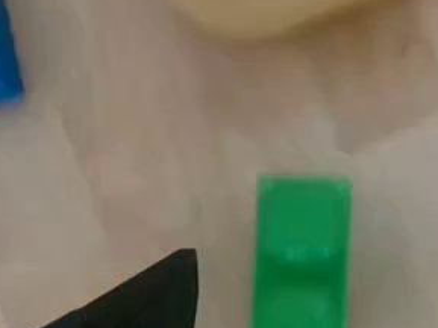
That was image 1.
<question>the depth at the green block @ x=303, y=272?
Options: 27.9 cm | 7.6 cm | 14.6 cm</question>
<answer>14.6 cm</answer>
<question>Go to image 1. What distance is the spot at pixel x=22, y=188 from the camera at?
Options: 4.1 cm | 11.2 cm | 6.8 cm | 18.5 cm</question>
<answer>18.5 cm</answer>
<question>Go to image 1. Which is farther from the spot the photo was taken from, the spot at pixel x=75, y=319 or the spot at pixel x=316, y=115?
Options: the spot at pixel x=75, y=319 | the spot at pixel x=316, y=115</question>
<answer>the spot at pixel x=316, y=115</answer>
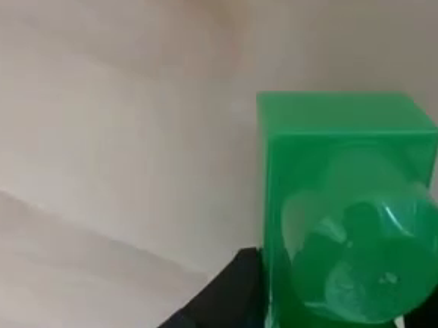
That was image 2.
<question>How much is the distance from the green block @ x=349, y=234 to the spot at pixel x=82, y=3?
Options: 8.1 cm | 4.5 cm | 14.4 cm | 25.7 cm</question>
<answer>8.1 cm</answer>
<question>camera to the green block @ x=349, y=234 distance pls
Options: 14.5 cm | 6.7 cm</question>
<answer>6.7 cm</answer>
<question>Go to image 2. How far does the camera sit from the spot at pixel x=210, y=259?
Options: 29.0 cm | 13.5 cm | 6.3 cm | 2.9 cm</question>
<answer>13.5 cm</answer>
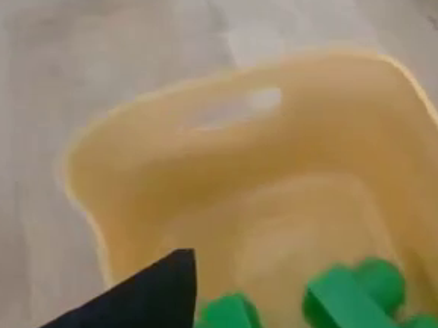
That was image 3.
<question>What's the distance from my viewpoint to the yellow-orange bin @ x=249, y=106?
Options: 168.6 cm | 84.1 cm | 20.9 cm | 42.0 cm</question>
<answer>20.9 cm</answer>
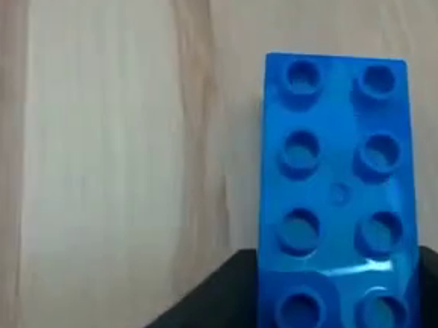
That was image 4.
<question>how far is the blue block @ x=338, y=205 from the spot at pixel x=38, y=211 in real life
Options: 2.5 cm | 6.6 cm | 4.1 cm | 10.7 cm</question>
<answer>6.6 cm</answer>
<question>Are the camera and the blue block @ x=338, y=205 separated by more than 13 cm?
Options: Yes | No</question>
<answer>No</answer>
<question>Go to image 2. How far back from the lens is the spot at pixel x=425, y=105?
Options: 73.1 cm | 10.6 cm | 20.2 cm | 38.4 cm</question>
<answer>10.6 cm</answer>
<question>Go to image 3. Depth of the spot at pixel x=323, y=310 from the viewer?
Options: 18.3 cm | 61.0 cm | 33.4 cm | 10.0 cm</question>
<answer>18.3 cm</answer>
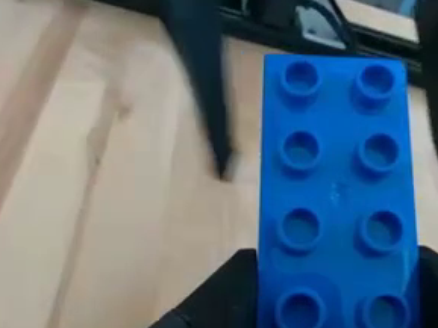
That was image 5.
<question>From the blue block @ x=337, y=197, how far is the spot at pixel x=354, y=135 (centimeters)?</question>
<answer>1.3 cm</answer>
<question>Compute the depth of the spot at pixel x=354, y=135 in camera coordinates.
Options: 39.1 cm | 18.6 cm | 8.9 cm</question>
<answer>8.9 cm</answer>
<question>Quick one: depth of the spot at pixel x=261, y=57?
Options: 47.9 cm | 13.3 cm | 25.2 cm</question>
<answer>47.9 cm</answer>
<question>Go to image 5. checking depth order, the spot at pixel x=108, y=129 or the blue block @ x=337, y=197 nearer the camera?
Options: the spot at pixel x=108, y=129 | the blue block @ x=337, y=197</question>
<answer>the blue block @ x=337, y=197</answer>
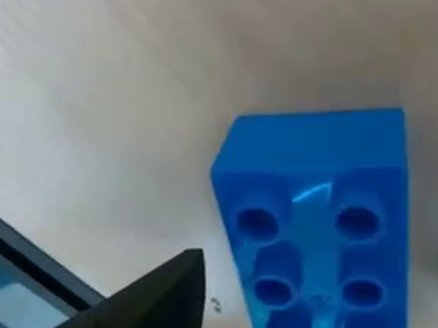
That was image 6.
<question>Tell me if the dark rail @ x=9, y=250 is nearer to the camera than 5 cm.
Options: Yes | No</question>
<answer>No</answer>
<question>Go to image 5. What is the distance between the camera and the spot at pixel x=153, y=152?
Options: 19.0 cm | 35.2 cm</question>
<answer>35.2 cm</answer>
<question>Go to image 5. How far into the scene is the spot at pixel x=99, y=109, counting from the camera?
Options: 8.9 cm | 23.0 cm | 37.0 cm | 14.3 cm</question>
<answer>37.0 cm</answer>
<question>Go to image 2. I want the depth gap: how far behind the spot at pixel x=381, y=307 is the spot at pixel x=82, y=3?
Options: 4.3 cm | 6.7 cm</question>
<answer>4.3 cm</answer>
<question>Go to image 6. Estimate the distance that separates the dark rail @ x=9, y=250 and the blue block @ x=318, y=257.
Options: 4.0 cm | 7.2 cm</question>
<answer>7.2 cm</answer>
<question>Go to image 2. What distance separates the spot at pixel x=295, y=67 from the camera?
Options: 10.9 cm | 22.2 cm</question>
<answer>10.9 cm</answer>
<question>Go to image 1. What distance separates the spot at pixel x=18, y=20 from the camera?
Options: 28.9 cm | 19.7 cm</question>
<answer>19.7 cm</answer>
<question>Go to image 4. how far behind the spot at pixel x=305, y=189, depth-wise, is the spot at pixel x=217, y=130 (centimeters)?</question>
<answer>2.1 cm</answer>
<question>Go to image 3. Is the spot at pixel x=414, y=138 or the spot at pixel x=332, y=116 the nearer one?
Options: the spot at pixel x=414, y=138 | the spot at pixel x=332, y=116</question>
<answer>the spot at pixel x=414, y=138</answer>
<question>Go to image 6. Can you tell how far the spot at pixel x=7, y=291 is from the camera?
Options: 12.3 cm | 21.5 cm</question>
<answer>12.3 cm</answer>
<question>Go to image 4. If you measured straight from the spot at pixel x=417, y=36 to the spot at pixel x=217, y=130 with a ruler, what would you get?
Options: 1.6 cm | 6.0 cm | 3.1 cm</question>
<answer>6.0 cm</answer>
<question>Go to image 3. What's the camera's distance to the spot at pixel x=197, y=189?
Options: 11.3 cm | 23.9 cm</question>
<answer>23.9 cm</answer>
